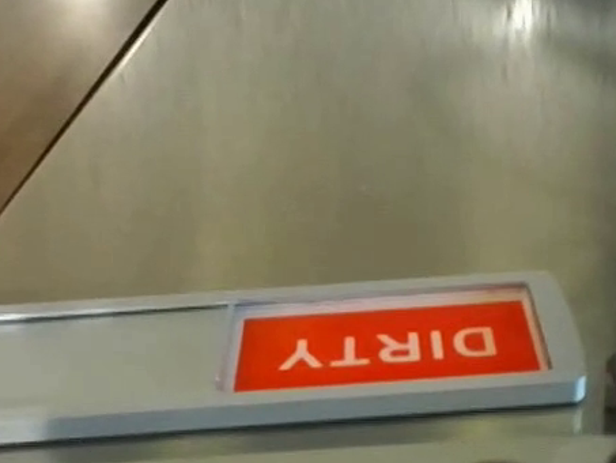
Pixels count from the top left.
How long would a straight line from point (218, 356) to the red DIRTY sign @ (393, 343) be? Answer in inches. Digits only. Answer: 1.7
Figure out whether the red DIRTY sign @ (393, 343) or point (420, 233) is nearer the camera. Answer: red DIRTY sign @ (393, 343)
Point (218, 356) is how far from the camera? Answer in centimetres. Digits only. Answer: 25.0
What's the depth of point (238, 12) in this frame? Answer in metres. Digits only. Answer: 0.554
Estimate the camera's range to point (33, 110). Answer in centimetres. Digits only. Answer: 45.3
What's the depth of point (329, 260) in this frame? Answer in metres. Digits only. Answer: 0.311
